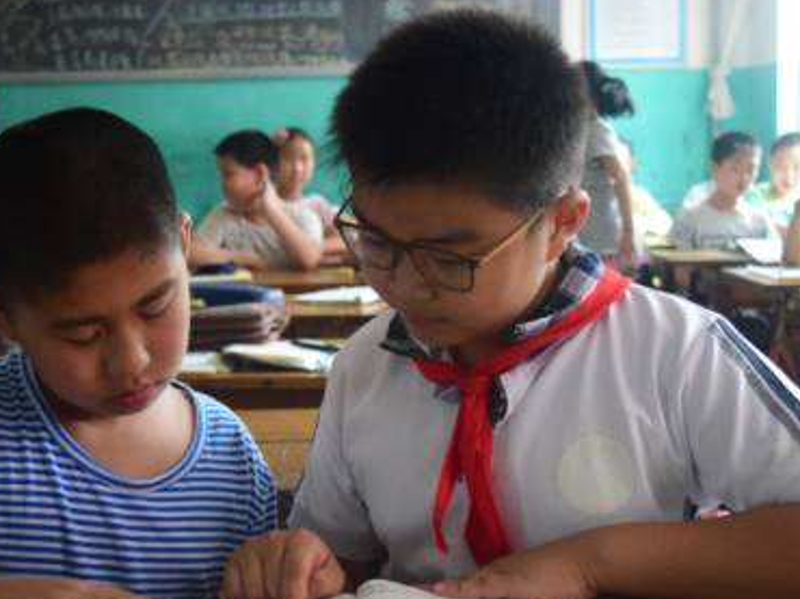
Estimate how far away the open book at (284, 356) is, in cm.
244.3
